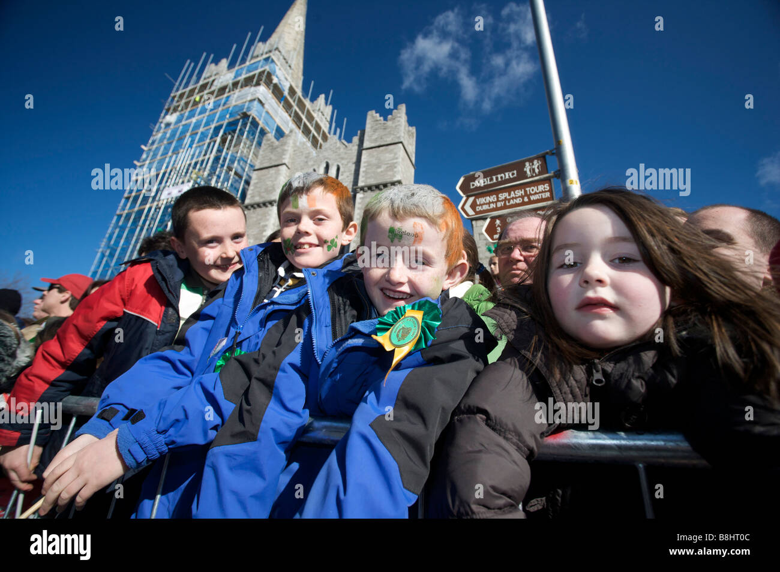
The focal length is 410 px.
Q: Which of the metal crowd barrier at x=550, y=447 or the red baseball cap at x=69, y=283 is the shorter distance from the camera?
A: The metal crowd barrier
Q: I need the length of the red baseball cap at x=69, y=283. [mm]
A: 281 mm
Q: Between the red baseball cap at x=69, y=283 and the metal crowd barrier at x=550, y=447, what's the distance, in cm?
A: 221.9 cm
